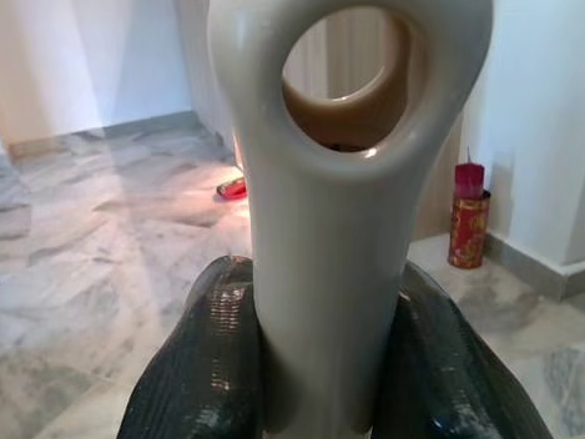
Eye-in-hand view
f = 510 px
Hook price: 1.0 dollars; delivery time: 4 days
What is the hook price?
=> The hook price is 1.0 dollars.
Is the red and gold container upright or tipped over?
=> The red and gold container is standing upright.
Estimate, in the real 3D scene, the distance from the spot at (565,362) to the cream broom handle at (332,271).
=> 1.281 metres
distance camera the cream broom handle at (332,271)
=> 0.061 metres
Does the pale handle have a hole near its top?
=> Yes, there is a round hole near the top of the pale handle.
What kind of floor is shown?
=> It is a pale, marble-look floor with grey veins.
